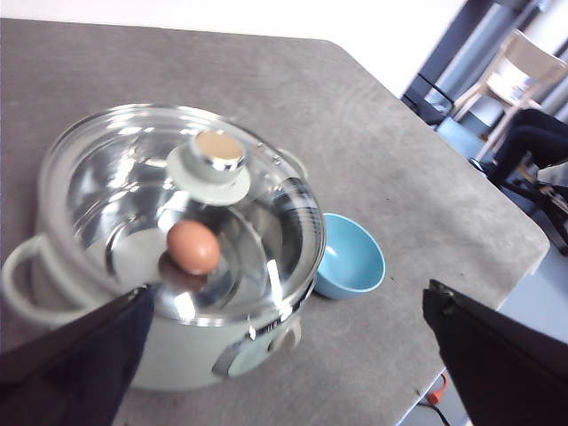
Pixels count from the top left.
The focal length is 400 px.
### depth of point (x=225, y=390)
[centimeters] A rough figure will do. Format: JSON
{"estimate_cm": 38}

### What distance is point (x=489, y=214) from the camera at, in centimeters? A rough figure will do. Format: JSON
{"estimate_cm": 83}

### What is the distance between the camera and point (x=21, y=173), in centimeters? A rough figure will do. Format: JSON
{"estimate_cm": 46}

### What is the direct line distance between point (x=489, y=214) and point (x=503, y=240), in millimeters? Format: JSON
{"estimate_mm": 71}

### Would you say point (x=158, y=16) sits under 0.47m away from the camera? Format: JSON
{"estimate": false}

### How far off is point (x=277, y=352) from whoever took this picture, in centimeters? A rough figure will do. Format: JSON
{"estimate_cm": 43}

